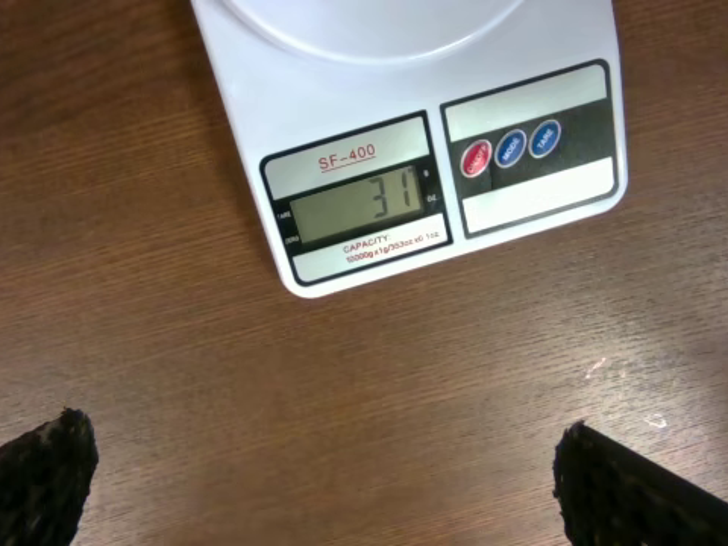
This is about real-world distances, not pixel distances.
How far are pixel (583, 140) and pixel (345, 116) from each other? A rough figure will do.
10 cm
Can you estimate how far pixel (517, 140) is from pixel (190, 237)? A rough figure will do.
14 cm
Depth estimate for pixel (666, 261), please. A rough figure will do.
24 cm
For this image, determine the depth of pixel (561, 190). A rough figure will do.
21 cm
